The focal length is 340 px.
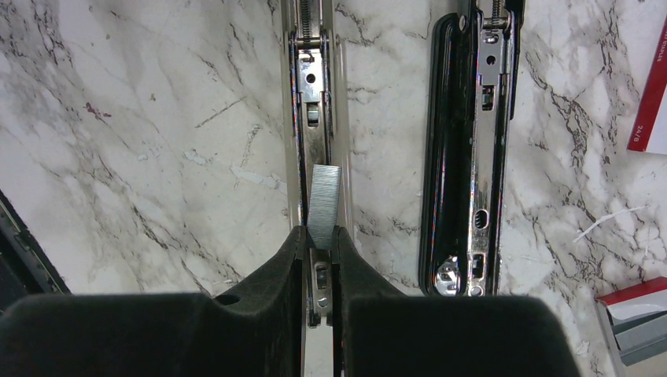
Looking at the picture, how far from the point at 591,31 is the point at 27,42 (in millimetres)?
286

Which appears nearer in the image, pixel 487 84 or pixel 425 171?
pixel 487 84

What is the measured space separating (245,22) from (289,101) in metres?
0.045

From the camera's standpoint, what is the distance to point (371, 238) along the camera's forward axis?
0.637ft

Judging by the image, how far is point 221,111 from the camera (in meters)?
0.180

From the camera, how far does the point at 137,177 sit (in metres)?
0.190

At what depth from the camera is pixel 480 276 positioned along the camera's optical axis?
16.6 cm

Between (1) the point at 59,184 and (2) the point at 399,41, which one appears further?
(1) the point at 59,184

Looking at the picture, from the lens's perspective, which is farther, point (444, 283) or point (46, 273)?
point (46, 273)

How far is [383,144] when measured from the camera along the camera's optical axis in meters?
0.182

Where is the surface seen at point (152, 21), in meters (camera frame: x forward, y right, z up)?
(0.171, -0.092, 0.086)

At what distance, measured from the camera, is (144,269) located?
8.01 inches

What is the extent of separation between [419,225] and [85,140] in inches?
7.53

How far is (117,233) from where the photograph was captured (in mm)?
199

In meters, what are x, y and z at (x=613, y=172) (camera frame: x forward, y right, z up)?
(0.181, 0.150, 0.010)

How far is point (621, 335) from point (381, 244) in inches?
5.86

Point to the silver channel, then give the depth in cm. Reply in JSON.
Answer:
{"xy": [314, 95], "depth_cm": 15.1}

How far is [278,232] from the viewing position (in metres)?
0.195
